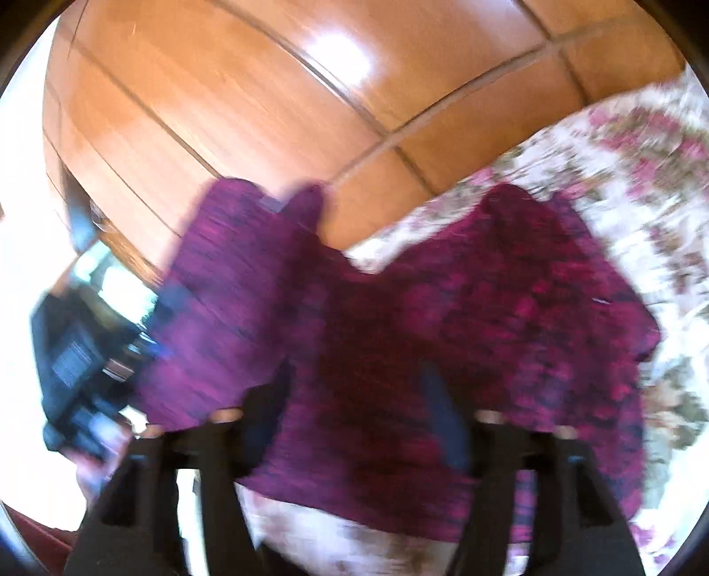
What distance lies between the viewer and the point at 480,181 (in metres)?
0.363

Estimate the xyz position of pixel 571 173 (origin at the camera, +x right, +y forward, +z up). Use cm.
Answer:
(24.4, 20.8, 13.9)

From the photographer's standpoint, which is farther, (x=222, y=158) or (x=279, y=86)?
(x=222, y=158)

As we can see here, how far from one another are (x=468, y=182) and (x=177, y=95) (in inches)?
27.92

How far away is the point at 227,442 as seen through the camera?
0.210ft

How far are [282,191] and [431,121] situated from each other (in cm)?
37.0

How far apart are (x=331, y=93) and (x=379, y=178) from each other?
20.1 cm

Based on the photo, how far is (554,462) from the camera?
0.153 feet

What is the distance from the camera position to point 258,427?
2.96 inches

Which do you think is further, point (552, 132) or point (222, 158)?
point (222, 158)

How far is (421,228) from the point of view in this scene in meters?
0.406

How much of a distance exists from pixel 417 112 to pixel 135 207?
3.421ft

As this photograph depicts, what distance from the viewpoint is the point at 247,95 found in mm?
426

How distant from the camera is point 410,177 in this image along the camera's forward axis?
491 millimetres

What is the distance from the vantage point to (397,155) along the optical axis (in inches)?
18.36

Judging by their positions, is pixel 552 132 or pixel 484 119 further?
pixel 484 119

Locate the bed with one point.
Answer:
(643, 186)

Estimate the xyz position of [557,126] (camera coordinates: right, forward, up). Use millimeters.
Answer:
(318, 271, 269)
